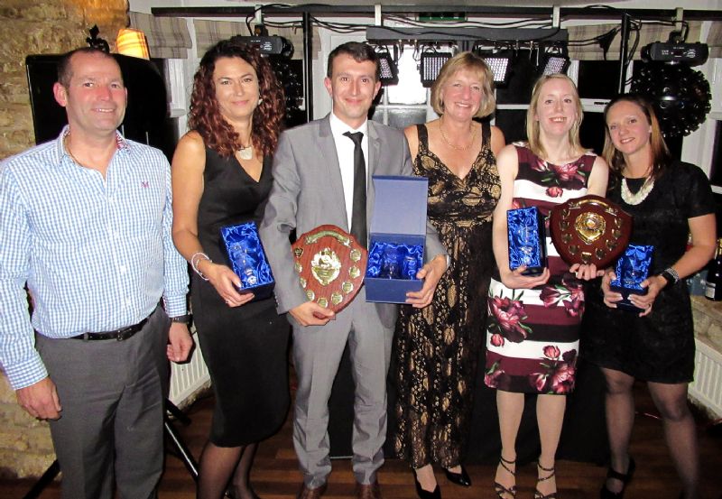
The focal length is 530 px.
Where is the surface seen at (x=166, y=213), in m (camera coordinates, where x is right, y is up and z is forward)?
(-0.69, 0.13, 1.90)

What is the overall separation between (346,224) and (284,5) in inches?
128

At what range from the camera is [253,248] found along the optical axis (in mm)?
1764

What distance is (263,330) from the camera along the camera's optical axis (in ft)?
6.48

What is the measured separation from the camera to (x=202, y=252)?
182cm

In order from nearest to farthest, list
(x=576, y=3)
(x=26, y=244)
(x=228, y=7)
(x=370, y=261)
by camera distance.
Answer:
1. (x=26, y=244)
2. (x=370, y=261)
3. (x=228, y=7)
4. (x=576, y=3)

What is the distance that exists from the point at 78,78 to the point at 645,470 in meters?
3.02

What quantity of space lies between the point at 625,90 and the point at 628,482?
386cm

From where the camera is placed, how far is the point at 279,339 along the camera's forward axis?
203cm

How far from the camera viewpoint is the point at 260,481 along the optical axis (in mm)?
2639

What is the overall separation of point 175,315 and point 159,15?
2764 mm

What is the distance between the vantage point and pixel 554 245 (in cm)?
208

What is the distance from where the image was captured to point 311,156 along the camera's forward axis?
6.24ft

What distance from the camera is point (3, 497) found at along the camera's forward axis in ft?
8.17

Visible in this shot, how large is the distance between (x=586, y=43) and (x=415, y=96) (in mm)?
1770

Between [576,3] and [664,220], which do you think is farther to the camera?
[576,3]

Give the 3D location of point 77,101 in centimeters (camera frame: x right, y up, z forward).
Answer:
(-84, 44, 158)

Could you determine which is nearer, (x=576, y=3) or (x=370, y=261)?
(x=370, y=261)

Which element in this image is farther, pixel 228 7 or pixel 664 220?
pixel 228 7

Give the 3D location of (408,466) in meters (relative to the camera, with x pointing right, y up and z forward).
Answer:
(0.24, -1.11, 2.71)

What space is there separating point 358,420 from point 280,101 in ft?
4.24

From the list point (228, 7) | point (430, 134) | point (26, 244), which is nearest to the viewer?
point (26, 244)

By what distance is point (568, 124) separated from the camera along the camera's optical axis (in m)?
2.12
